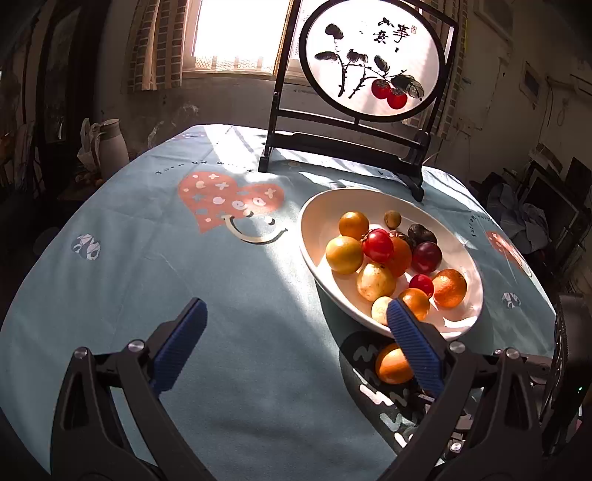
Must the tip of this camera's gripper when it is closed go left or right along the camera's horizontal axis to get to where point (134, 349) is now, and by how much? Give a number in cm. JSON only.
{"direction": "left", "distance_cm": 5.9}

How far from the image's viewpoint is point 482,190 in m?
0.925

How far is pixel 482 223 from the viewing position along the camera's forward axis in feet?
1.349

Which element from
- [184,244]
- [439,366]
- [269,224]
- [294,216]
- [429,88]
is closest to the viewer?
[439,366]

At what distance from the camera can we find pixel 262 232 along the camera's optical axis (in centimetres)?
27.0

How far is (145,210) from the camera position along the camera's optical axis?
24.4 centimetres

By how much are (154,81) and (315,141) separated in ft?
2.815

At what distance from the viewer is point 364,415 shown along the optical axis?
12.9 centimetres

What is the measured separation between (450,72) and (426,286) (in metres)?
1.069

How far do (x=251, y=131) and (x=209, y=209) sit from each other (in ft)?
1.302

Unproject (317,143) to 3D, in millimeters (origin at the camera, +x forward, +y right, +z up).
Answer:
(451, 45, 193)

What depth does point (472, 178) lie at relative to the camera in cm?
106.8

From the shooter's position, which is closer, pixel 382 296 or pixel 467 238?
pixel 382 296

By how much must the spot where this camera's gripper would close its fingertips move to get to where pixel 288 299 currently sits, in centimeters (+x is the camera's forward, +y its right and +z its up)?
(7.5, -0.7, -2.5)

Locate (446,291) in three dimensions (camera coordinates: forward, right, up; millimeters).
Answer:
(200, 161, -61)

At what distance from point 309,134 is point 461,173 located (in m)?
1.151

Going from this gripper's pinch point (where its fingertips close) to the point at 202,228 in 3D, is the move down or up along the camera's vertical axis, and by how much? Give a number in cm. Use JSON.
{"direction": "up", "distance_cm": 4.2}

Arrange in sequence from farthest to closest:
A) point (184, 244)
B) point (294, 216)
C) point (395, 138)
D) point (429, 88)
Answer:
point (395, 138) > point (429, 88) > point (294, 216) > point (184, 244)

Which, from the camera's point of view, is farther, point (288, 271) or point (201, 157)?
point (201, 157)

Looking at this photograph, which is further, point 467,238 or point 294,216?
point 467,238

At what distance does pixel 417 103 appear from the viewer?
36.1 centimetres

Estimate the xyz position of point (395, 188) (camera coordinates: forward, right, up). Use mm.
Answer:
(457, 218, 102)

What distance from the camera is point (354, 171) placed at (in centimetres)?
49.9

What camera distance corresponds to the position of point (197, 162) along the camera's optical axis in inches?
14.52

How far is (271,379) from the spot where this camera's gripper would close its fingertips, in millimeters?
78

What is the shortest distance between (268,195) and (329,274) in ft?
0.532

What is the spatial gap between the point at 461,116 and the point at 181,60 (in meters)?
1.448
